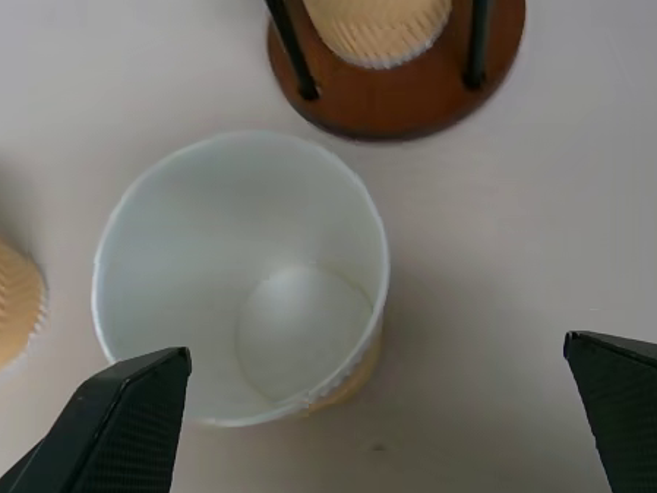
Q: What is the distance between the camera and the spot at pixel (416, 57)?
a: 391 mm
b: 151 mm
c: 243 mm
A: c
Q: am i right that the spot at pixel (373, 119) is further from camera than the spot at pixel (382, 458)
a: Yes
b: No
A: a
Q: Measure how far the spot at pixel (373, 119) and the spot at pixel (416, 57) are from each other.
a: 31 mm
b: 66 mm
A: a
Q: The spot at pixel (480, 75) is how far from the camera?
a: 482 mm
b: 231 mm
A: b
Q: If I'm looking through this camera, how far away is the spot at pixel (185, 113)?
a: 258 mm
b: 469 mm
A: a
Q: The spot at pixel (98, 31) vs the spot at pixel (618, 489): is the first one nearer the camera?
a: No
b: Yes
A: a
